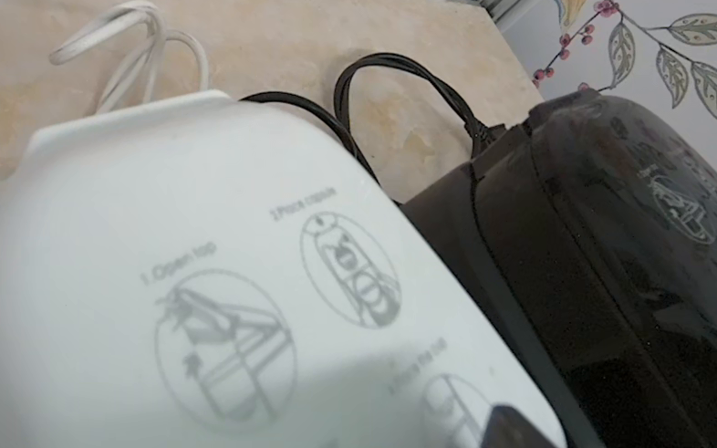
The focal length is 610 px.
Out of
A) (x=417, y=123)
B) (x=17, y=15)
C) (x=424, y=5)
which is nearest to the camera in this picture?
(x=17, y=15)

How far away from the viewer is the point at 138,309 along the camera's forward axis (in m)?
0.090

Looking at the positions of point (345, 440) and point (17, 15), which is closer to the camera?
point (345, 440)

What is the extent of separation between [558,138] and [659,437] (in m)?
0.085

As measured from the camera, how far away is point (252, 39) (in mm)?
516

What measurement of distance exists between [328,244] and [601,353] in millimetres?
125

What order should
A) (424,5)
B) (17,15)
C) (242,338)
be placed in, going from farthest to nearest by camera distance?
(424,5), (17,15), (242,338)

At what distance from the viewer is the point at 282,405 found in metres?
0.096

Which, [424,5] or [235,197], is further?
[424,5]

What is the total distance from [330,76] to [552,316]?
38.9 centimetres

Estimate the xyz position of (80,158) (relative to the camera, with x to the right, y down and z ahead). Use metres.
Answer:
(-0.048, -0.010, 0.098)

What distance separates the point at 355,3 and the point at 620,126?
1.545 ft

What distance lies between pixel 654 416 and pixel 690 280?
0.038 metres

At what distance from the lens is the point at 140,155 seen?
10.4cm

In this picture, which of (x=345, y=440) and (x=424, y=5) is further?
(x=424, y=5)

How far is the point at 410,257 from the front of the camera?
0.423ft

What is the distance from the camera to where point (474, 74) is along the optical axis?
2.438 ft

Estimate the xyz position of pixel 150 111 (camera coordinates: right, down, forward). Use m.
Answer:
(-0.043, -0.021, 0.120)

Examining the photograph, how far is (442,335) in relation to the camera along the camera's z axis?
12.2 centimetres

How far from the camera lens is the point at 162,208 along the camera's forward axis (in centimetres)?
10.0

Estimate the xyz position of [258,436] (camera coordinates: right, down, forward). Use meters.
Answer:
(-0.015, 0.027, 0.092)

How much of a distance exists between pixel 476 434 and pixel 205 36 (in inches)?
16.83

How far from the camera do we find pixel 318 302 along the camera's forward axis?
4.25 inches
